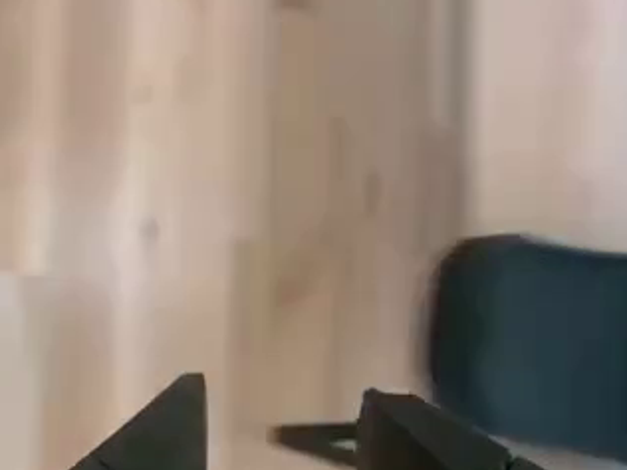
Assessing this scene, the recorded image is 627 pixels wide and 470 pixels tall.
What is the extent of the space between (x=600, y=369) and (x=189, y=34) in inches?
10.84

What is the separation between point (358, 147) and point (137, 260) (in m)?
0.174

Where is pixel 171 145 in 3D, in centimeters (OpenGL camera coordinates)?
(-8.1, 5.1, -36.4)

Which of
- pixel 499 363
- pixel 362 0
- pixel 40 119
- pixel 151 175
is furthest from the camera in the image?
pixel 362 0

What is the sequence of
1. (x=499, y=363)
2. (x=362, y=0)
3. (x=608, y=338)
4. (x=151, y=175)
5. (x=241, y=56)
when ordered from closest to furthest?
(x=499, y=363), (x=608, y=338), (x=151, y=175), (x=241, y=56), (x=362, y=0)

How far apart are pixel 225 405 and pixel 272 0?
25.1cm

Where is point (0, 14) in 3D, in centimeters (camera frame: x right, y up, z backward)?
(-16.0, 11.3, -31.8)

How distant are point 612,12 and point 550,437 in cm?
22.1

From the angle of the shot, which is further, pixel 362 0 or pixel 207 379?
pixel 362 0

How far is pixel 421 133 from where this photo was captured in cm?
47.7

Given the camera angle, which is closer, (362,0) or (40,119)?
(40,119)

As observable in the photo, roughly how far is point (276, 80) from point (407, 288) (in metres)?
0.165

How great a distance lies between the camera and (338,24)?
445mm

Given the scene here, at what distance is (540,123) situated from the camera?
311 mm

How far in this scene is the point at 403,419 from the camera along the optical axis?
88mm

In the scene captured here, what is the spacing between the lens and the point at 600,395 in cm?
25.8

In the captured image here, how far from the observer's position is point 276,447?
38.0 centimetres

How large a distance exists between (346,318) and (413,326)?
58 mm

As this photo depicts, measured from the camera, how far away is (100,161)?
33.9 cm

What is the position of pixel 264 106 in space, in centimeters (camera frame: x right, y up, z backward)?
(-3.2, 7.9, -40.4)

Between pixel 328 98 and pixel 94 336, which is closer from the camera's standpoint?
pixel 94 336

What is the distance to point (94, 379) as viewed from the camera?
0.322 meters

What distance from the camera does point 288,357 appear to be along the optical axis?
39.2 centimetres
